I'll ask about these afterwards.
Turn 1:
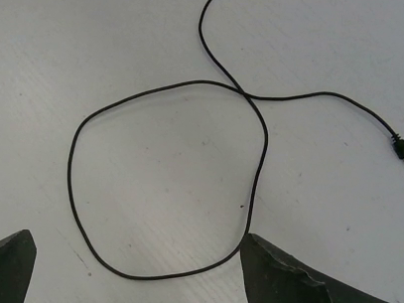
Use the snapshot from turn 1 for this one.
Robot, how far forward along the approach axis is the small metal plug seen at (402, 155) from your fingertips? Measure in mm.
137 millimeters
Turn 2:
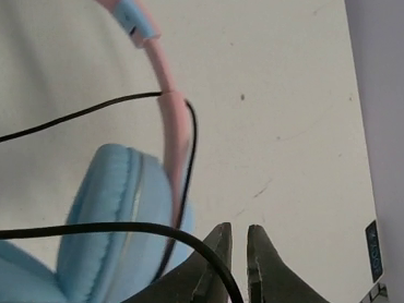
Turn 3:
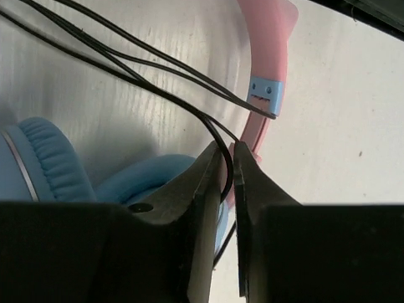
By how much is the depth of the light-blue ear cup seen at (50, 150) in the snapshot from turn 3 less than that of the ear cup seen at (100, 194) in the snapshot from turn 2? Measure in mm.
69 millimeters
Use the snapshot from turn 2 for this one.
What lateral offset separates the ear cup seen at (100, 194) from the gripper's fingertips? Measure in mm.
left: 62 millimeters
